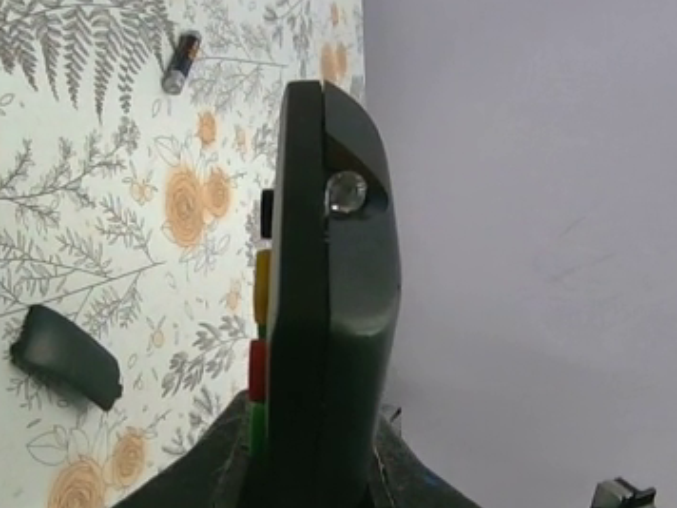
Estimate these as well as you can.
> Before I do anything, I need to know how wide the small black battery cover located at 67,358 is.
2.7 centimetres.
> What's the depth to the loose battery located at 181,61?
39.9 centimetres.
